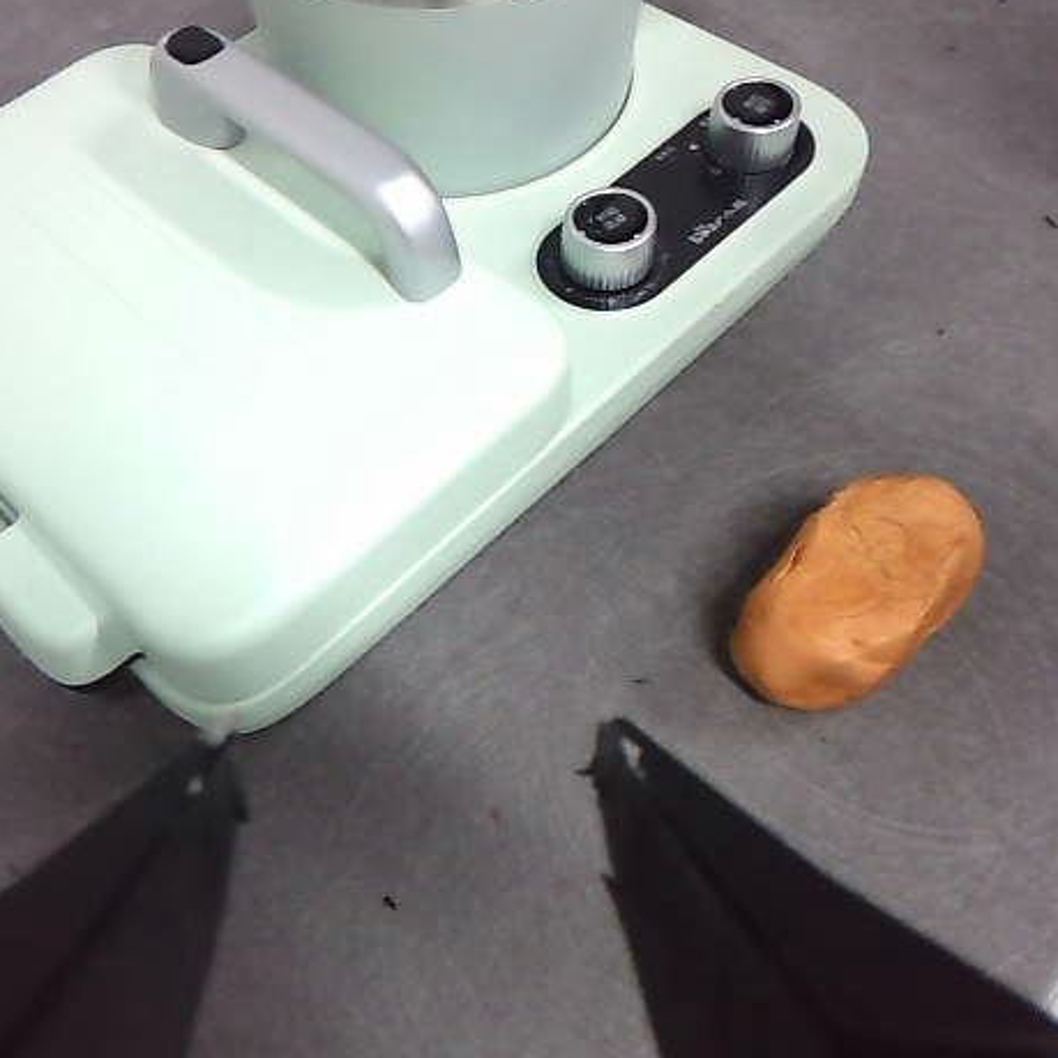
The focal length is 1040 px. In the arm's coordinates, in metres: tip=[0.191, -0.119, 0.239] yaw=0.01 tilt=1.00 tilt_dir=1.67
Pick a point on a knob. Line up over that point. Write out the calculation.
Knob: pixel (609, 233)
Spot straight below the gripper: below the picture
Offset right in the picture ≈ 0.049 m
Offset up in the picture ≈ 0.249 m
Picture right, in the arm's axes = (cos(yaw), sin(yaw)) = (cos(0.01), sin(0.01)) = (1.000, 0.010)
Picture up, in the arm's axes = (-sin(yaw), cos(yaw)) = (-0.010, 1.000)
Move = offset right × picture right + offset up × picture up = 0.049 × (1.000, 0.010) + 0.249 × (-0.010, 1.000) = (0.047, 0.249) m
Goal = tip + move = (0.191, -0.119) + (0.047, 0.249) = (0.238, 0.130) m
Distance to move = √(0.047² + 0.249²) = 0.253 m
Already lined up (within 0.02 m)? 0.253 ≥ 0.02, so no
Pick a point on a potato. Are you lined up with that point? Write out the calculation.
Potato: pixel (879, 563)
Spot straight below the gripper: below the picture
Offset right in the picture ≈ 0.120 m
Offset up in the picture ≈ 0.131 m
Picture right, in the arm's axes = (cos(yaw), sin(yaw)) = (cos(0.01), sin(0.01)) = (1.000, 0.010)
Picture up, in the arm's axes = (-sin(yaw), cos(yaw)) = (-0.010, 1.000)
Move = offset right × picture right + offset up × picture up = 0.120 × (1.000, 0.010) + 0.131 × (-0.010, 1.000) = (0.119, 0.132) m
Goal = tip + move = (0.191, -0.119) + (0.119, 0.132) = (0.310, 0.013) m
Distance to move = √(0.119² + 0.132²) = 0.178 m
Lined up (within 0.02 m)? 0.178 ≥ 0.02, so no
